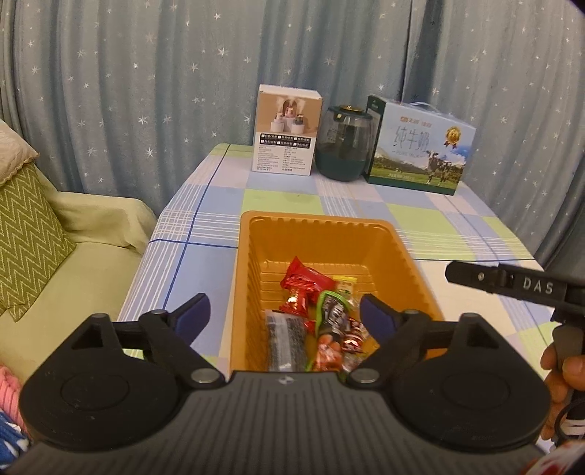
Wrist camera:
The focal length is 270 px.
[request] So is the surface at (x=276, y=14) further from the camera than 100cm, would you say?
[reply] No.
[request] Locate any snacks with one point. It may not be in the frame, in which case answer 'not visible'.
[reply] (x=318, y=322)
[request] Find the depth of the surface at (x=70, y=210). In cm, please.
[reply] 74.1
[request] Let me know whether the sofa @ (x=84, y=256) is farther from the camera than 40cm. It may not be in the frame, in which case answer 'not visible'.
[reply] Yes.
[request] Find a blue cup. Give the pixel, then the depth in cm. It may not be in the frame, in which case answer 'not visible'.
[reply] not visible
